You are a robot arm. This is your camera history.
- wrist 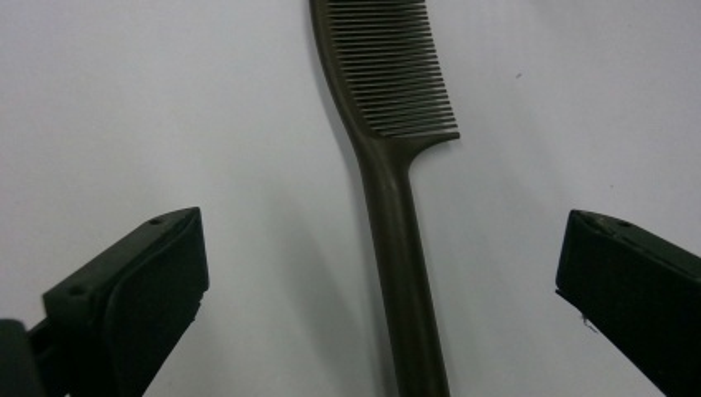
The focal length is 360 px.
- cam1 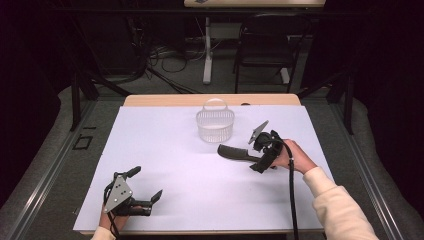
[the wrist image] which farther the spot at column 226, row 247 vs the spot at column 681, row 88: spot at column 681, row 88
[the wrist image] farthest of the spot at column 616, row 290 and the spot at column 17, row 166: spot at column 17, row 166
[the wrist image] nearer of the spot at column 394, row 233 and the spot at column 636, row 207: spot at column 394, row 233
